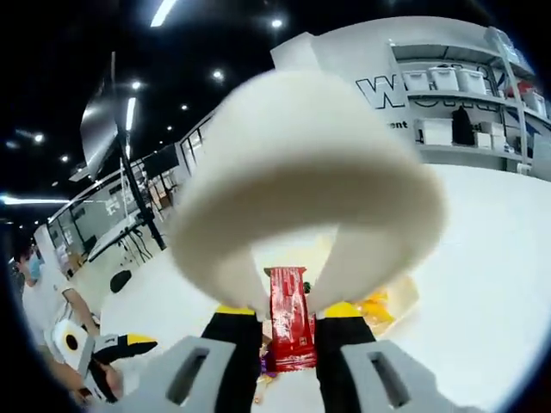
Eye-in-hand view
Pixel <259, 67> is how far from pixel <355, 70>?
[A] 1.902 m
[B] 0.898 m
A
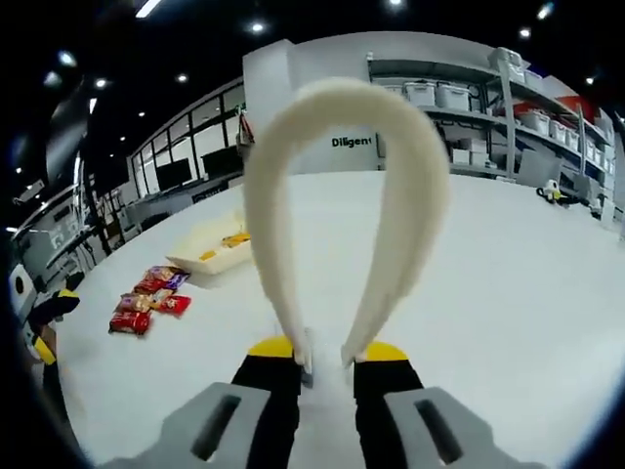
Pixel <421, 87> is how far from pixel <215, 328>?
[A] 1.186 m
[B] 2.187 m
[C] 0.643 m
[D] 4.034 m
B
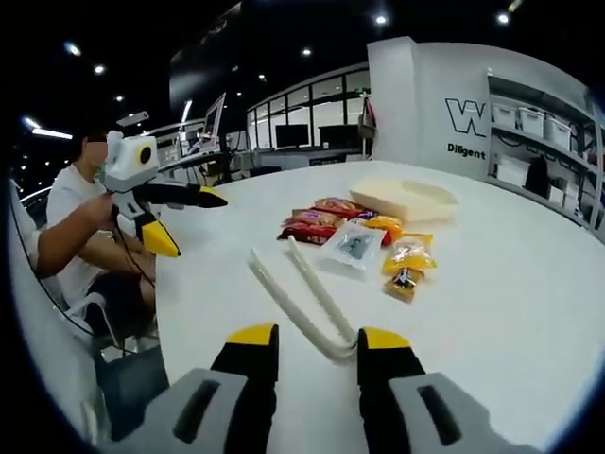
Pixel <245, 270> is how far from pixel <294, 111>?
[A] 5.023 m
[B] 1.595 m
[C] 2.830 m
A
